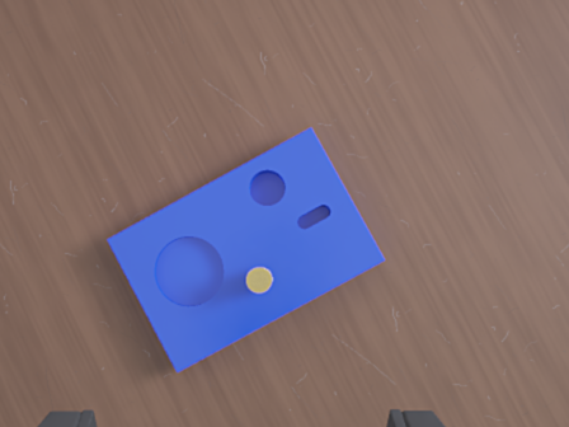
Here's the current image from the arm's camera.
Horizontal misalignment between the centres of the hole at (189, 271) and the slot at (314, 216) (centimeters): 6.9
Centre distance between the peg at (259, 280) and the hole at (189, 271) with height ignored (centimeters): 3.7
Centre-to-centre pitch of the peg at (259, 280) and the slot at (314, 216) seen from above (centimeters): 4.2
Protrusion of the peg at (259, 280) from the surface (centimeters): 1.7
